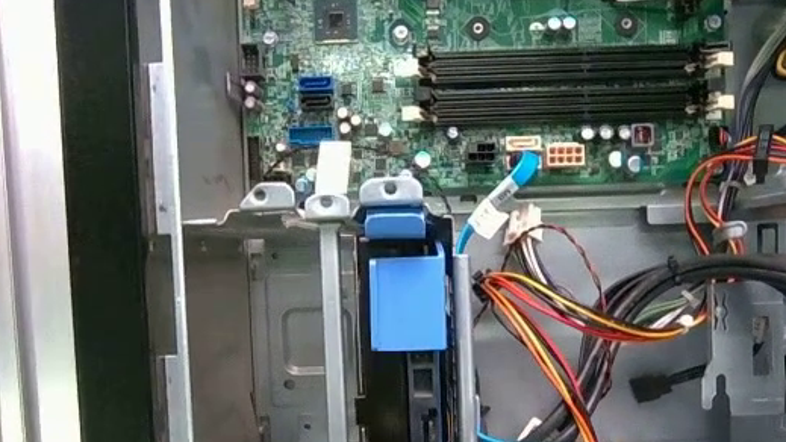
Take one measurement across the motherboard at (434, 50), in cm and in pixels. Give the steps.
Real span ≈ 23.2 cm
Endpoints: (243, 50), (714, 50)
Apparent span = 714 - 243 = 471 px
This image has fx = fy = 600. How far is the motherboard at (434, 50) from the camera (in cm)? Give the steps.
Depth = focal length · real span / apparent span = 600 · 23.2 / 471 = 29.6 cm
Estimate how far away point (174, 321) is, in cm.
16.0
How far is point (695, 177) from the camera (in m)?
0.29
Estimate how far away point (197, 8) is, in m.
0.25
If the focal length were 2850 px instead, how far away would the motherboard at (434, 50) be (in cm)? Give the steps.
Depth = focal length · real span / apparent span = 2850 · 23.2 / 471 = 140.4 cm
